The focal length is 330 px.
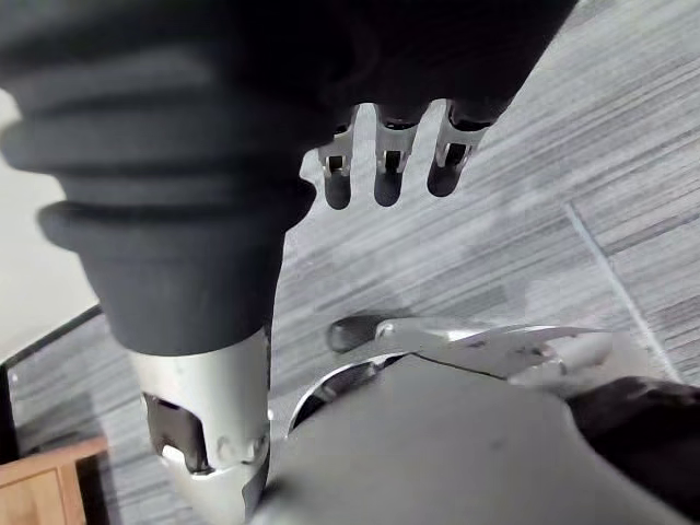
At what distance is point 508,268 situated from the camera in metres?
0.55

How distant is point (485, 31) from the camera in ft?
0.22

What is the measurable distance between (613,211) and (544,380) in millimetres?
556

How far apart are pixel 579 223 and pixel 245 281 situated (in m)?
0.62

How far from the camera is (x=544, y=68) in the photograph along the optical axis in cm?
57.4

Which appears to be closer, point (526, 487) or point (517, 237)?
point (526, 487)

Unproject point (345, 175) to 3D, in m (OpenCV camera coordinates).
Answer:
(0.002, -0.048, 0.158)

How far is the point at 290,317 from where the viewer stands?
2.249ft

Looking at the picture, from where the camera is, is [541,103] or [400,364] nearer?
[400,364]

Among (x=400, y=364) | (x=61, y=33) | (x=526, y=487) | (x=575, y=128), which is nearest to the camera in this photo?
(x=61, y=33)

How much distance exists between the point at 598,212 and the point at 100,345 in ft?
3.77

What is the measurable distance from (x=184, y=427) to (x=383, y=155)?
142 millimetres

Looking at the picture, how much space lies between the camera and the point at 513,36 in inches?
2.83

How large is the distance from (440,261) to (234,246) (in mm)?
570

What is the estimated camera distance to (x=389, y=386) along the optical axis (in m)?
0.15

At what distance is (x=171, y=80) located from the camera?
0.04 metres

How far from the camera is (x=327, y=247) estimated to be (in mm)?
674

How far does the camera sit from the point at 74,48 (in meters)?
0.04

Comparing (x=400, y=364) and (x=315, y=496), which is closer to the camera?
(x=315, y=496)

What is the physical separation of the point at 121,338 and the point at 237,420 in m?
0.03

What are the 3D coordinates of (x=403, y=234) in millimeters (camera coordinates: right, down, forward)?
(116, -78, 621)

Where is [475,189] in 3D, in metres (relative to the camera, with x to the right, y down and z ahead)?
(0.237, -0.153, 0.586)

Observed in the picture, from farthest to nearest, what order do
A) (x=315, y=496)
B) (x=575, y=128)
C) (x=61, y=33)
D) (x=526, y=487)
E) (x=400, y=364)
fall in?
(x=575, y=128), (x=400, y=364), (x=315, y=496), (x=526, y=487), (x=61, y=33)
